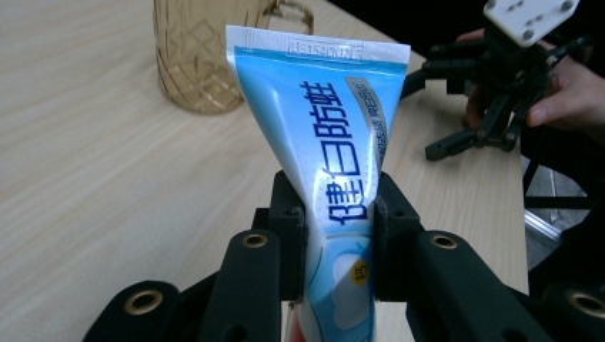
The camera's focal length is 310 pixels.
how far is it the surface at [544, 220] to the surface at [271, 63]
I need it in mm. Just the number.
1699
Could you figure out which of the surface at [480, 184] and the surface at [363, 109] is farther away?
surface at [480, 184]
Find the difference in distance from the camera, the surface at [544, 220] versus the surface at [483, 138]. I need it in mm. Just the number.
1103
How far away from the viewer does the surface at [104, 151] sit, in mm? Just the number.
196
Between the surface at [483, 138] and the surface at [100, 218], how far is it, in mm? Just the number.
292
Straight-line distance, the surface at [104, 151] to the surface at [480, 184], in mm? Just the number.
320
